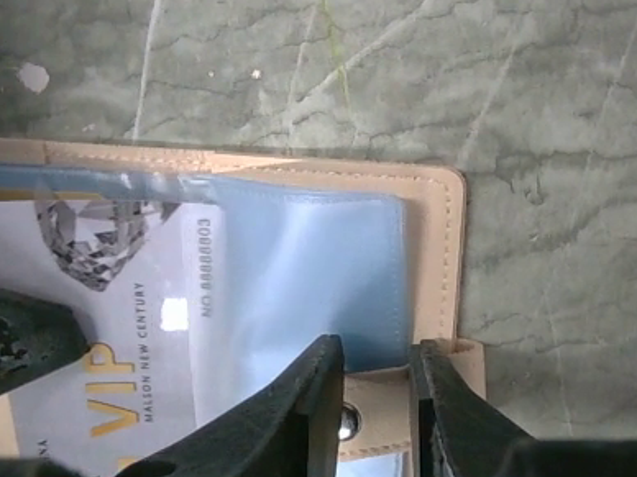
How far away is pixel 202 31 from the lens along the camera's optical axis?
14.8cm

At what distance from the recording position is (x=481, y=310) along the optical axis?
146 millimetres

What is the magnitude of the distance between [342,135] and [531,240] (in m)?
0.048

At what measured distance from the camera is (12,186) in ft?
0.555

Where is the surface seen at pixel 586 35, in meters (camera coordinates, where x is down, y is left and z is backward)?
(-0.041, -0.053, -0.125)

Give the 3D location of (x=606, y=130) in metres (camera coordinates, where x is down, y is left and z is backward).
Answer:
(-0.023, -0.059, -0.128)

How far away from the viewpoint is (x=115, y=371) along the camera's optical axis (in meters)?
0.172

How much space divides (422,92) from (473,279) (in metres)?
0.043

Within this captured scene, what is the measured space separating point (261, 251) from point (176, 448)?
74 mm

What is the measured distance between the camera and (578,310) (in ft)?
0.458

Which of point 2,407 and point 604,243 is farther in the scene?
point 2,407

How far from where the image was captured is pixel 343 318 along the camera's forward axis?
0.153m

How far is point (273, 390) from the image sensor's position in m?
0.108

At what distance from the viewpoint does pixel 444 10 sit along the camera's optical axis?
0.132 meters

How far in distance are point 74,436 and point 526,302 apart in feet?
0.414

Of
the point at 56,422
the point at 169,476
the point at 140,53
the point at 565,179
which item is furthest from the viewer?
the point at 56,422

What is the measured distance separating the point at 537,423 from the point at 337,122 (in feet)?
0.282

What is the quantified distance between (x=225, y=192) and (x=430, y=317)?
56 mm

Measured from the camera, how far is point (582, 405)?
0.477ft

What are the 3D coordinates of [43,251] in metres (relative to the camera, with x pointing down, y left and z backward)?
(0.003, 0.067, -0.167)

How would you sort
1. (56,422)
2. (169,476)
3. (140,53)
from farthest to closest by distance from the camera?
(56,422), (140,53), (169,476)

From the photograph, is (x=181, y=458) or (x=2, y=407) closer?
(x=181, y=458)

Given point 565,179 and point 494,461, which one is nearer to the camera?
point 494,461
